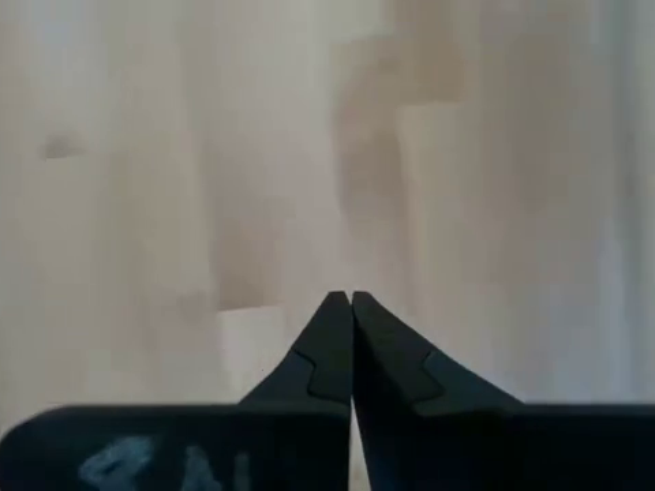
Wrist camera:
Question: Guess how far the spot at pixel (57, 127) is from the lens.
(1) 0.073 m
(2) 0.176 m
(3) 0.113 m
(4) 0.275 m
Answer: (4) 0.275 m

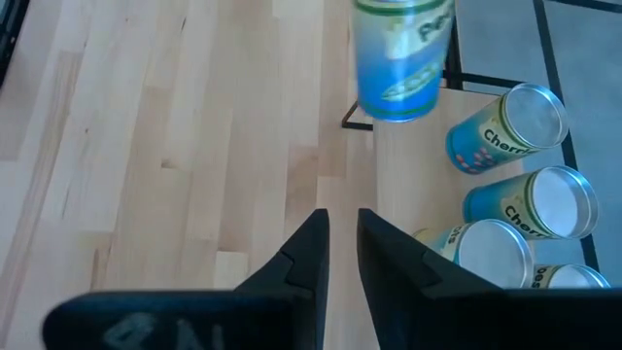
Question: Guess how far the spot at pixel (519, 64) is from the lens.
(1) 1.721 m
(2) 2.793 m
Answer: (1) 1.721 m

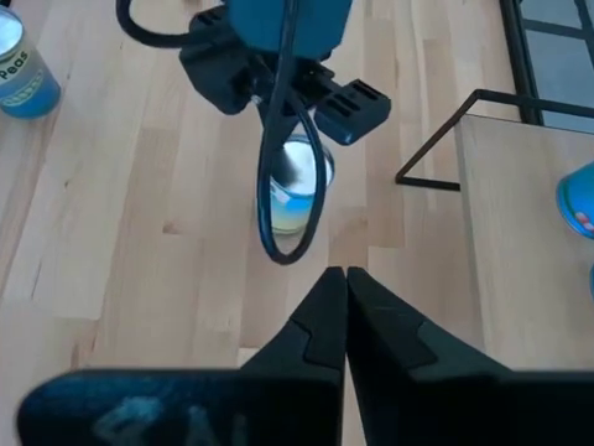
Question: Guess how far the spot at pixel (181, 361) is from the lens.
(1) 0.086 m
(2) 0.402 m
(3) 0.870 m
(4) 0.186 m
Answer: (2) 0.402 m

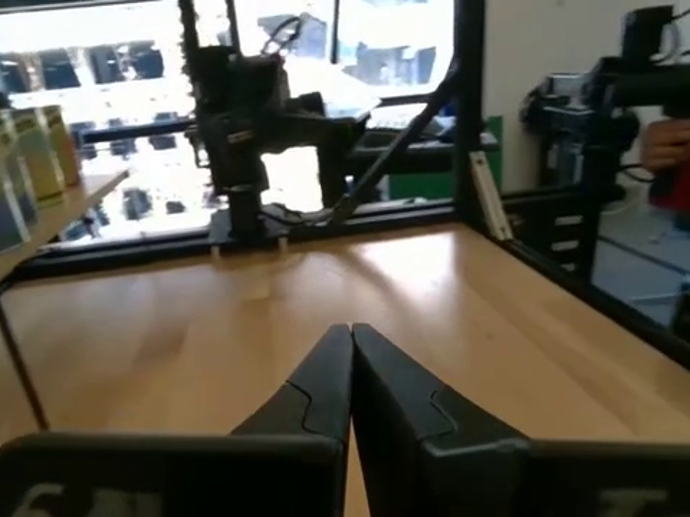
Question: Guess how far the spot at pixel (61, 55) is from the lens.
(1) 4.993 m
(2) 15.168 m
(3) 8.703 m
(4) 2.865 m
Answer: (4) 2.865 m

